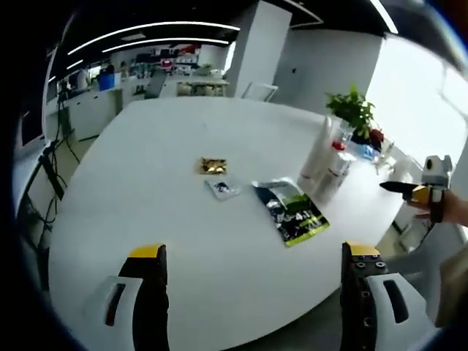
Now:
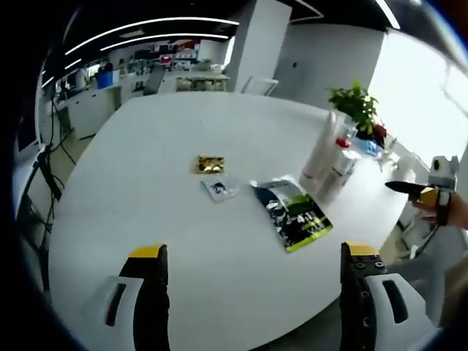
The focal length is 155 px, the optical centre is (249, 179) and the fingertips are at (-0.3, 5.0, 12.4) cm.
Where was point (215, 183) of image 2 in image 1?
[218, 183]
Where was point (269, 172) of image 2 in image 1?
[269, 174]
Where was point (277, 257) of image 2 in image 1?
[276, 252]
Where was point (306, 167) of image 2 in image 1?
[303, 169]
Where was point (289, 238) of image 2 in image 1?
[288, 233]
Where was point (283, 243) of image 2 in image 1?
[282, 238]
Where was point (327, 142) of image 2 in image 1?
[324, 145]
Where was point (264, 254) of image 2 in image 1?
[263, 250]
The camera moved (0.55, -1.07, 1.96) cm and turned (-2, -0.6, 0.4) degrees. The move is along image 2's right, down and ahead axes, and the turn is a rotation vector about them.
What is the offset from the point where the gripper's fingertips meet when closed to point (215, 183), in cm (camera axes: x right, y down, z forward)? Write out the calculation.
In image 1: (218, 183)
Lens distortion: small
Corrected for the turn = (218, 183) rotated by (2, 0.6, -0.4) degrees = (220, 178)
Parallax in x = 220 − 215 = 5 px, too small to triangulate
Depth by eye ≈ 29.8 cm
Right of the camera = (x − centre x) × depth / focal length = (215 − 249) × 29.8 / 155 = -6.5 cm
Down from the camera = (y − centre y) × depth / focal length = (183 − 179) × 29.8 / 155 = 0.8 cm
From the fingertips = (right, down, depth) − fingertips = (-6.5, 0.8, 29.8) − (-0.3, 5.0, 12.4) = (-6.2, -4.2, 17.4) cm
Between the fingers? no
